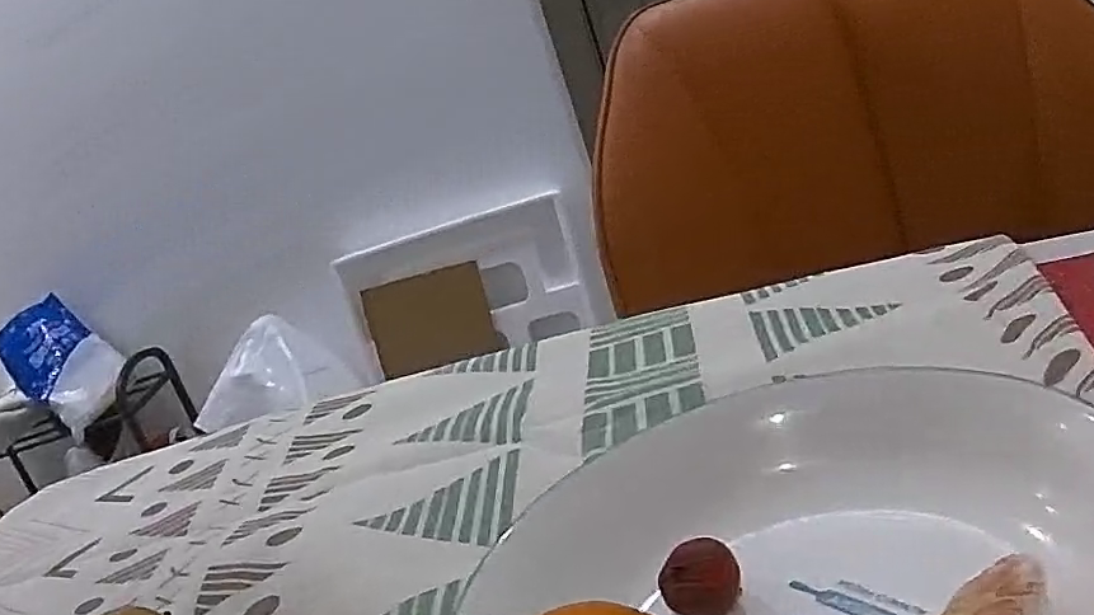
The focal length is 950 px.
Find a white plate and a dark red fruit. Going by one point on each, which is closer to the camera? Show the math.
White plate: pixel (859, 493), depth ≈ 30.7 cm
Dark red fruit: pixel (698, 580), depth ≈ 27.8 cm
Comparison: 27.8 < 30.7
Closer: dark red fruit
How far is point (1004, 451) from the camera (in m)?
0.279
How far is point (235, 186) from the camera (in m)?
1.730
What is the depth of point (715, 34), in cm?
70.4
